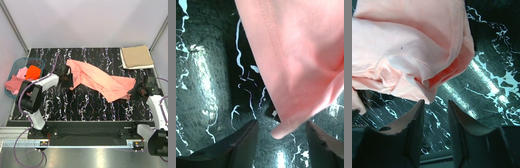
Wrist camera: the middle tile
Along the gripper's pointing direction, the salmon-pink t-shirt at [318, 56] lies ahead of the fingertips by 4.1 cm.
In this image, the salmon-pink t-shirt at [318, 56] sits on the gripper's right.
